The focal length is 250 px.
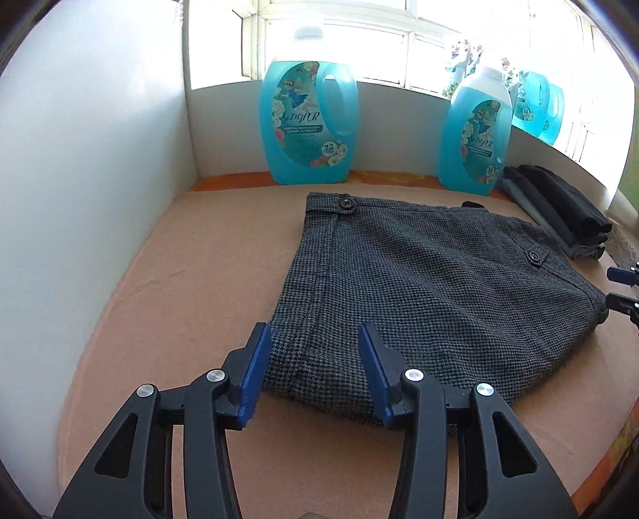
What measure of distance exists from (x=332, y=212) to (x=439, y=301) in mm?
156

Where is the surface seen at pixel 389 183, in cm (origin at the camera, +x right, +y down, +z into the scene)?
(13.5, -15.3, 42.3)

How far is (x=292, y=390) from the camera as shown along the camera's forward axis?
0.446 feet

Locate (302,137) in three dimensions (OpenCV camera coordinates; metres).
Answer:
(-0.021, -0.202, 0.349)

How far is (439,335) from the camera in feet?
0.528

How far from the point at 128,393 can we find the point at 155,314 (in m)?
0.081

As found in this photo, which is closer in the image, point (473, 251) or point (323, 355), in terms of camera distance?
point (323, 355)

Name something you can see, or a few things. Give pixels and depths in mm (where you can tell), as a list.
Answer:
- pinkish-brown table (180, 280): 226 mm
- white wall (100, 180)

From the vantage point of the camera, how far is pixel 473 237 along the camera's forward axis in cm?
26.2

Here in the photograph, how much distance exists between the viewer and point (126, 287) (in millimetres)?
213

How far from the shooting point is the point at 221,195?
37.2 cm

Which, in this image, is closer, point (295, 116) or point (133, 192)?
point (133, 192)

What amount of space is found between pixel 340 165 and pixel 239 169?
0.204m

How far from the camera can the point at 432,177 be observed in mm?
465

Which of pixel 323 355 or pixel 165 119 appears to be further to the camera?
pixel 165 119

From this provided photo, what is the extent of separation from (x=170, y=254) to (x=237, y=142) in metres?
0.271

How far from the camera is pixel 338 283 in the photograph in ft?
0.675

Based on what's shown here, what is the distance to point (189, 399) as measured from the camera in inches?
2.41
